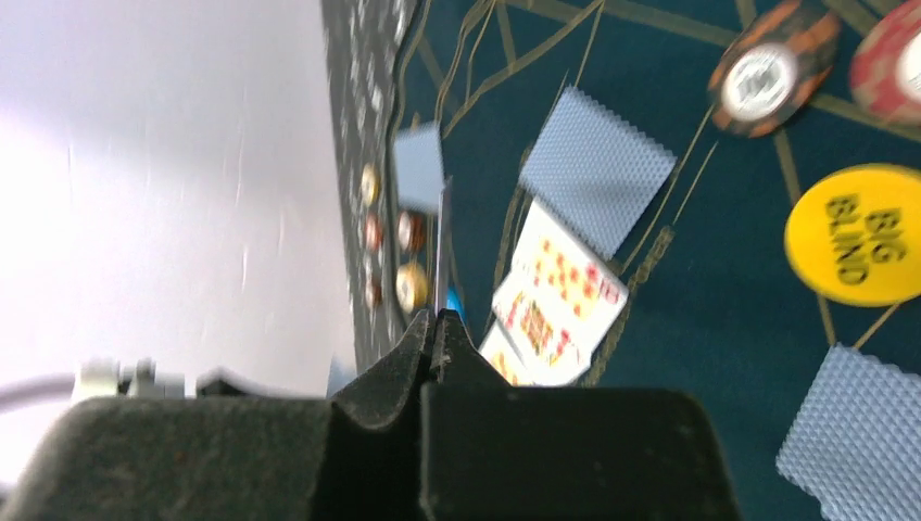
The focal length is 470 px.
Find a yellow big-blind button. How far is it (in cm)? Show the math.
Pixel: (852, 236)
Edges: (853, 167), (853, 305)
Span in pixels = 305 - 167 = 138 px
Real span ≈ 5.1 cm
Depth = focal length × real span / span in pixels = 470 × 5.1 / 138 = 17.4 cm
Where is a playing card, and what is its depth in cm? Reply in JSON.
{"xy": [577, 290], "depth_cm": 29.8}
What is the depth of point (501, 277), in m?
0.371
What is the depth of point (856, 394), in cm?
18.0
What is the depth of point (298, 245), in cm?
73.4
